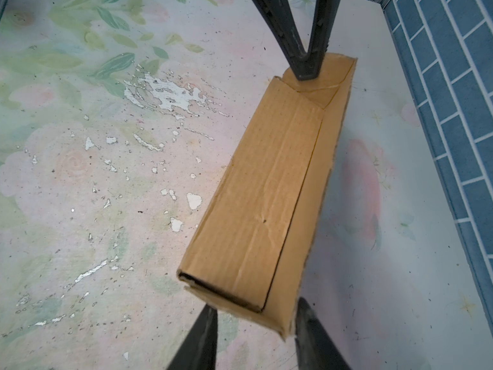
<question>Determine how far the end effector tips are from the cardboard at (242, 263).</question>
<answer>2.4 cm.</answer>
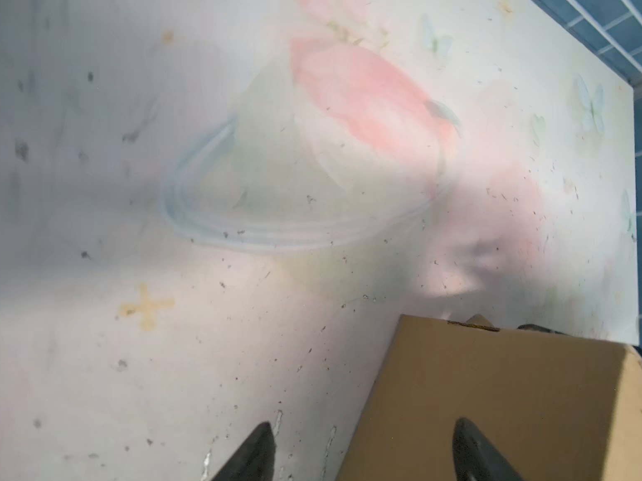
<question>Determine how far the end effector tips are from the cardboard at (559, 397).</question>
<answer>9.5 cm.</answer>
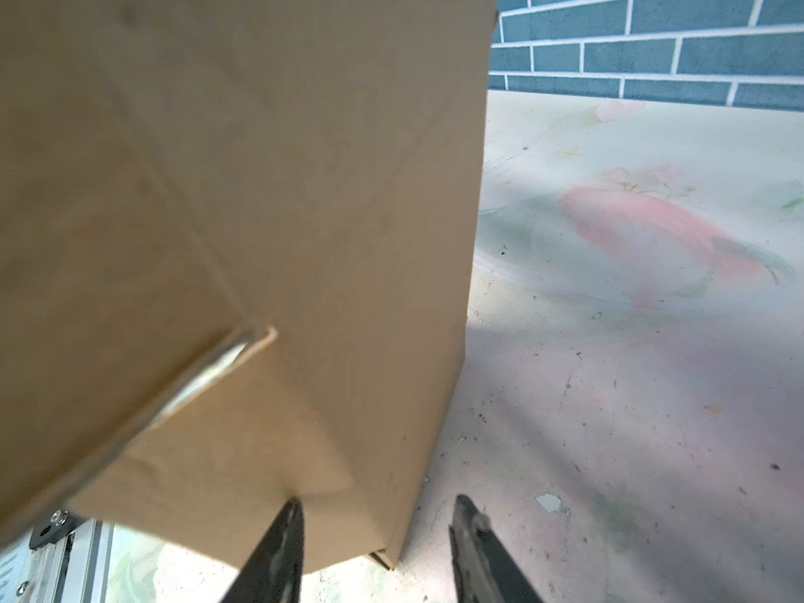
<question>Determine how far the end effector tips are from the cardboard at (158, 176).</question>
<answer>8.8 cm.</answer>
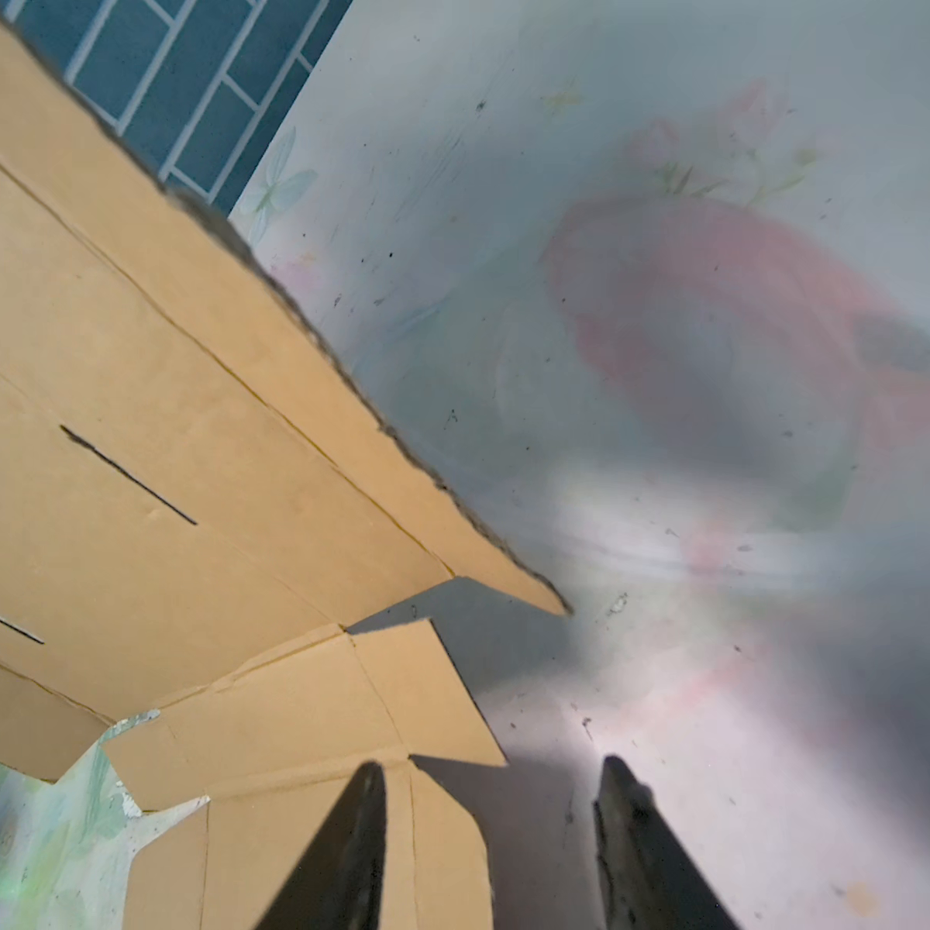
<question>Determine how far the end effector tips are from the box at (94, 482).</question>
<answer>13.6 cm.</answer>
